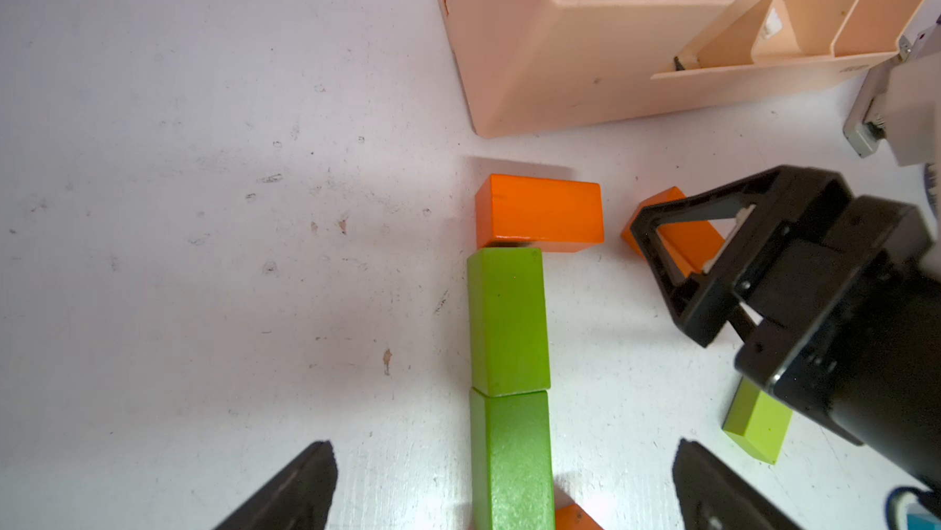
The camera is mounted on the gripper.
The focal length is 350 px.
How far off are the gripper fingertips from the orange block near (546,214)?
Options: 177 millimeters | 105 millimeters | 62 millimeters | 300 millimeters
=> 105 millimeters
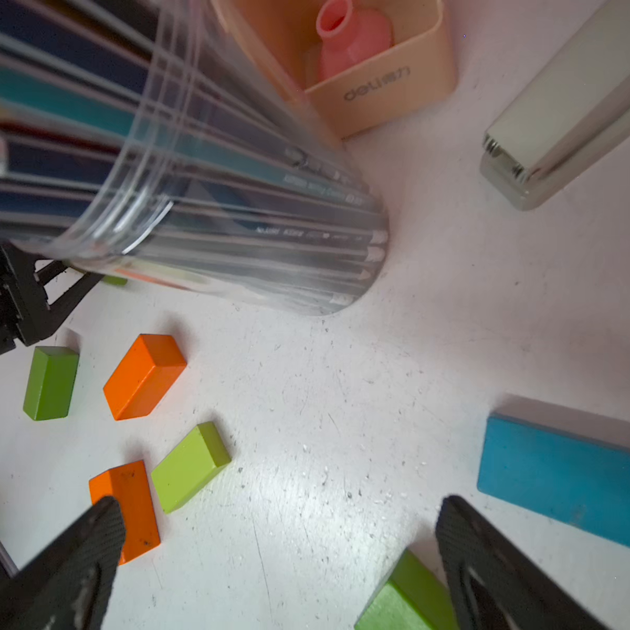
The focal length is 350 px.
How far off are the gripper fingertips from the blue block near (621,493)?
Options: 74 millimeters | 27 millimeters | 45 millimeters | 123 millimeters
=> 123 millimeters
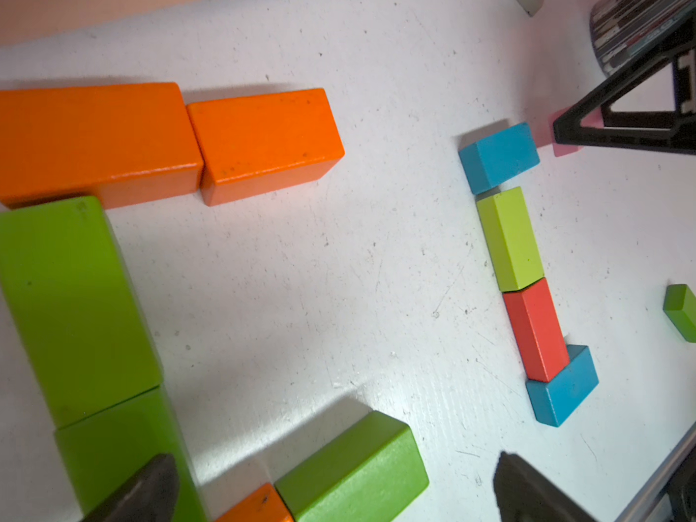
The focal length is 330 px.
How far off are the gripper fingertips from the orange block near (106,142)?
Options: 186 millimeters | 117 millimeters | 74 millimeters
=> 117 millimeters
